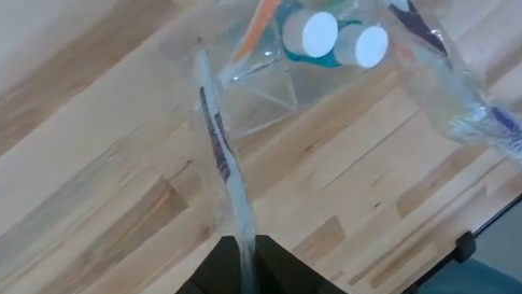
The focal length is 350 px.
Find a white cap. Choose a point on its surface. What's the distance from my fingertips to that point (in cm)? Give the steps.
Where the fingertips would meet: at (247, 250), depth ≈ 11.0 cm
White cap: at (310, 30), depth ≈ 17.8 cm
Forward = object depth − fingertip depth = 17.8 − 11.0 = 6.8 cm
Right of the fingertips ≈ 3.9 cm
Down from the fingertips ≈ -10.0 cm
Total distance = √(forward² + right² + down²) = √(6.8² + 3.9² + (-10.0)²) = 12.7 cm
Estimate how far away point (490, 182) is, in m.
0.48
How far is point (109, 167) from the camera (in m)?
0.27
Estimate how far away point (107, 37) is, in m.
0.23
